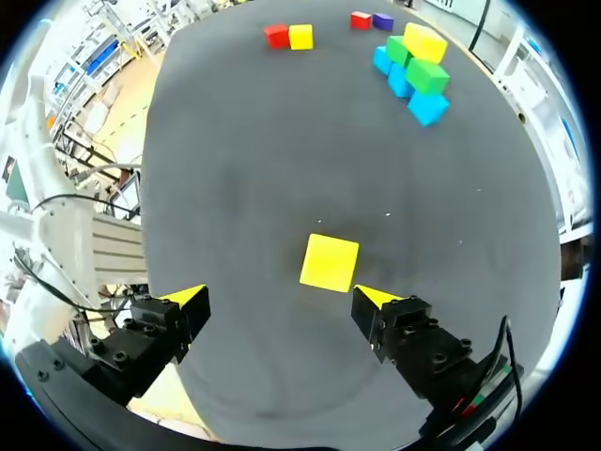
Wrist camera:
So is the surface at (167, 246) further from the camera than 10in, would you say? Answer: No
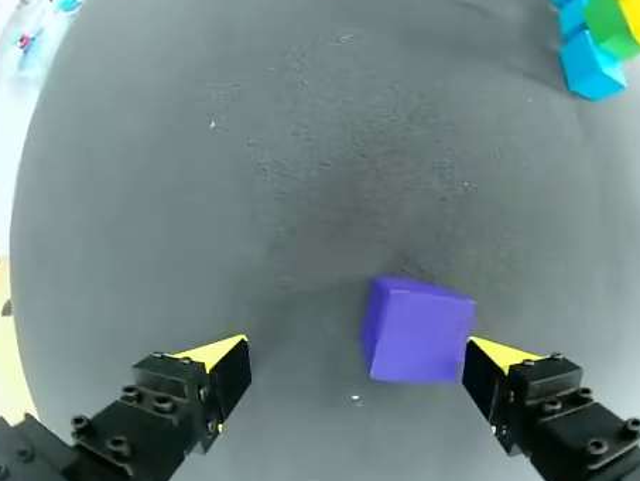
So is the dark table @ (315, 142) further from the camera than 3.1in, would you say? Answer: Yes
